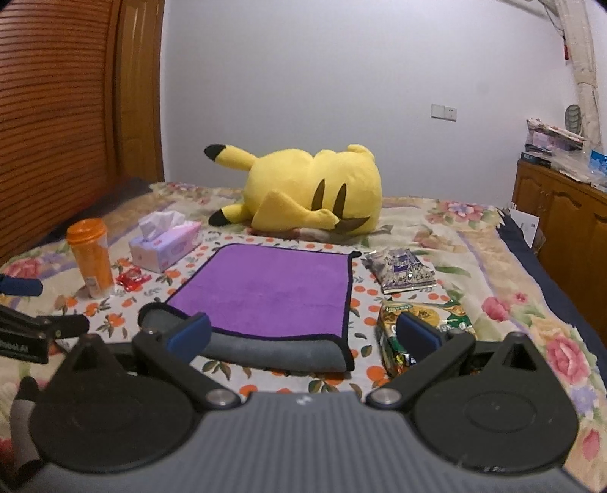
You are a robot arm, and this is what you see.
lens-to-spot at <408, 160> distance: 166cm
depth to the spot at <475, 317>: 44cm
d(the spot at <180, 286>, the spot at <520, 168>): 204cm
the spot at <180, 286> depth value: 48cm
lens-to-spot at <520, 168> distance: 143cm
